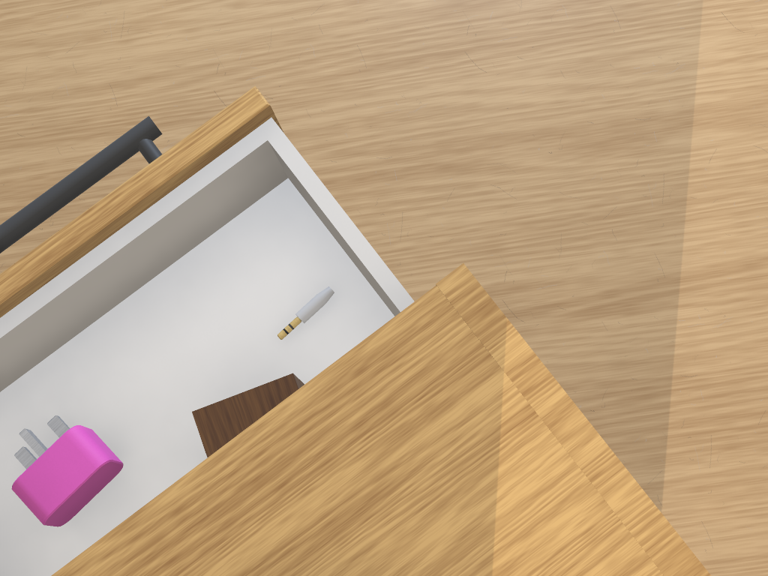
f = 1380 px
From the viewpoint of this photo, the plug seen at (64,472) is 65cm away.
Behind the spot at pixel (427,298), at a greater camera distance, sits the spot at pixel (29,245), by 44cm.
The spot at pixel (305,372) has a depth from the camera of 68cm.
